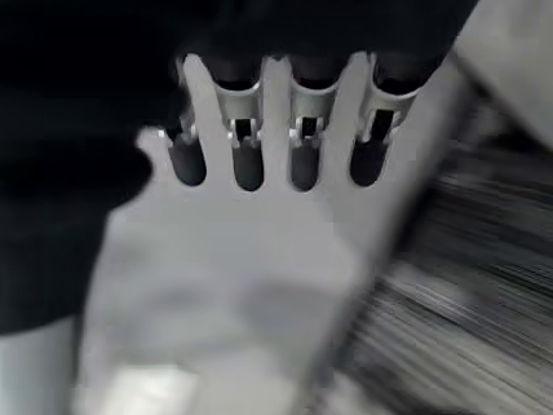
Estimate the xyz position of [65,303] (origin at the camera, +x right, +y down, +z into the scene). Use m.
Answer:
(-0.058, 0.026, 0.110)

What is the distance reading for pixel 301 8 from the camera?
70mm

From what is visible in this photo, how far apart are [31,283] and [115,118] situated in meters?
0.058

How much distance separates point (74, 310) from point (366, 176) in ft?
0.381

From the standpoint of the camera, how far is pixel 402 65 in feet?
0.299

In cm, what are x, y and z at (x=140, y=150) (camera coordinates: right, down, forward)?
(-2.6, -1.1, 8.0)

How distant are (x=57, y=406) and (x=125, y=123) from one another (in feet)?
0.346

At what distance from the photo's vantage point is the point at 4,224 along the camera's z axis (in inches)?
2.79

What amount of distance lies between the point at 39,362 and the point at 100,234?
0.043 m

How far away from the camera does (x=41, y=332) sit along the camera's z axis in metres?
0.110

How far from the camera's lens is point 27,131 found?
6.2cm

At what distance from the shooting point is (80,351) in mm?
126

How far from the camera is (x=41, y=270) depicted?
9.9 cm

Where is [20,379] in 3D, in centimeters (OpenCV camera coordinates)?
(-7.3, 4.9, 11.1)

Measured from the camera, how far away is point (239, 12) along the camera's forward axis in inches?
2.64

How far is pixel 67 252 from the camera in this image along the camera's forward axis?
10.0 cm

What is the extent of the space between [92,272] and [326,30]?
0.088 metres

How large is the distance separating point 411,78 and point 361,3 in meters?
0.037
